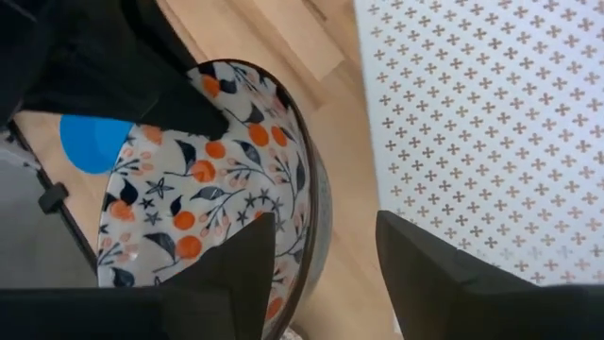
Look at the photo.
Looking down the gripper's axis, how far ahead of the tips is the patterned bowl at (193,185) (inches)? approximately 1.8 in
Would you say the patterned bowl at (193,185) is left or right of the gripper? left
